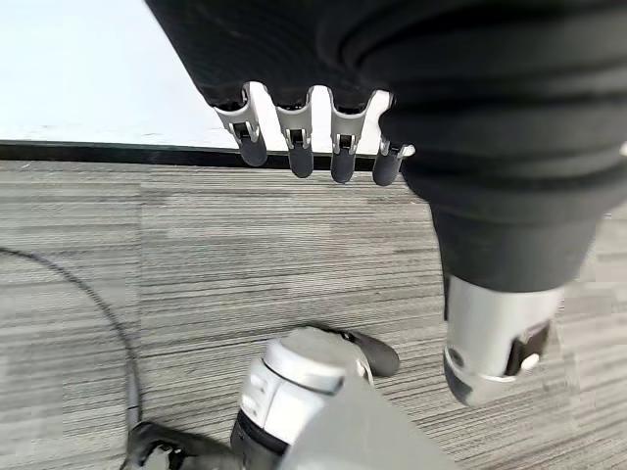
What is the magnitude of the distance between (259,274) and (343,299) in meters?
0.176

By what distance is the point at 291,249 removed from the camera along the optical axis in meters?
0.617

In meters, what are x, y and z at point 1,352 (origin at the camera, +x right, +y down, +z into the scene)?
(-0.478, 0.153, 0.456)

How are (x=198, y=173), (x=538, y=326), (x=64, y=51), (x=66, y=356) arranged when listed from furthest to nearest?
1. (x=198, y=173)
2. (x=66, y=356)
3. (x=64, y=51)
4. (x=538, y=326)

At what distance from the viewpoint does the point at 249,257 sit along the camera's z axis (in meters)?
0.591

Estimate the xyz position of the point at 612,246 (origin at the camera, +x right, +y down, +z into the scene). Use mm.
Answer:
(845, -15, 878)

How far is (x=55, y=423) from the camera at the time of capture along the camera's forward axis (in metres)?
0.455

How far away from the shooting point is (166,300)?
1.749 feet

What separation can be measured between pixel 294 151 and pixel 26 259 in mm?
560

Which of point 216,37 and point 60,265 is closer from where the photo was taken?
point 216,37

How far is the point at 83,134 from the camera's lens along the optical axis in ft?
1.659

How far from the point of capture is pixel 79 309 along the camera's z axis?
497mm

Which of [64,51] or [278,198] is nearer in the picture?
[64,51]

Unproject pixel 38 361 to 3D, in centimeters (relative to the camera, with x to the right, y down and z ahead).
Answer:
(-42.8, 16.9, 46.7)

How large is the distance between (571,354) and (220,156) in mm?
926

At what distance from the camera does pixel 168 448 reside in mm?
460

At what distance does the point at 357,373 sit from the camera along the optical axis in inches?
9.78

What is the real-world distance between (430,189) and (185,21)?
0.208 ft

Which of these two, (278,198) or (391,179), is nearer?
(391,179)

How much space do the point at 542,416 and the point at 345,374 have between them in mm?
694

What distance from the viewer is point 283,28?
0.199 ft

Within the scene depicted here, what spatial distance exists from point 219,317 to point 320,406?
1.231ft

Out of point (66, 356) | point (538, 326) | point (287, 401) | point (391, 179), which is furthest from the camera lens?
point (66, 356)
